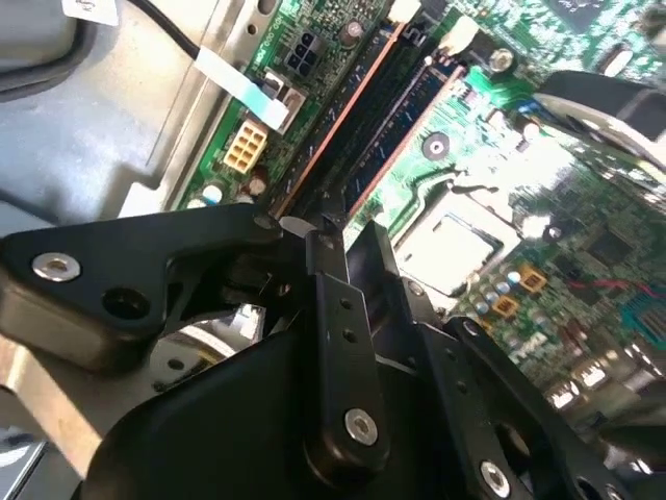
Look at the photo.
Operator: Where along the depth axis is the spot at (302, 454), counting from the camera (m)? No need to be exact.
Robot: 0.06 metres
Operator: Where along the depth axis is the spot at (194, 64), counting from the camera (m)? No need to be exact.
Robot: 0.17 metres
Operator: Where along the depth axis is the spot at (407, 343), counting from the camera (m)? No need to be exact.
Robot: 0.10 metres
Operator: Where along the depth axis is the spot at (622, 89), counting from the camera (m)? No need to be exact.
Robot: 0.11 metres
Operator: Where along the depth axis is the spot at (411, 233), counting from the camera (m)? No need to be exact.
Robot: 0.19 metres
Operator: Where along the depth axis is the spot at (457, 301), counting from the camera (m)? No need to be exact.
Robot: 0.21 metres
